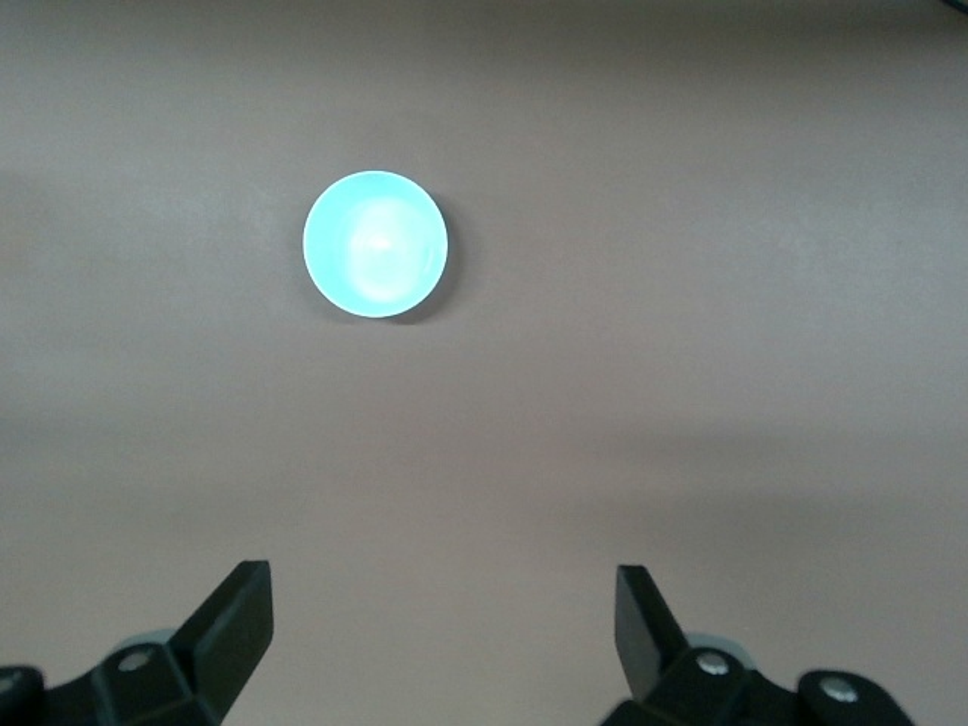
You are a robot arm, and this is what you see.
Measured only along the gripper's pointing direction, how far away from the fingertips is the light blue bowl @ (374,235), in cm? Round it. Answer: 37 centimeters in the pointing direction.
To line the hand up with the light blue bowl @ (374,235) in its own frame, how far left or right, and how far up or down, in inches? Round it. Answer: You'd move 3 inches left and 5 inches up.
